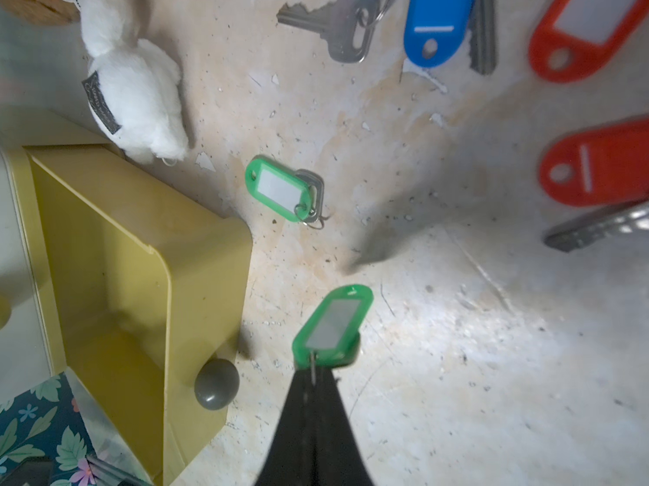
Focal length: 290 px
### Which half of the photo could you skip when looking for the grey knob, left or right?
right

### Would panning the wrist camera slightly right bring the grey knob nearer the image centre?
no

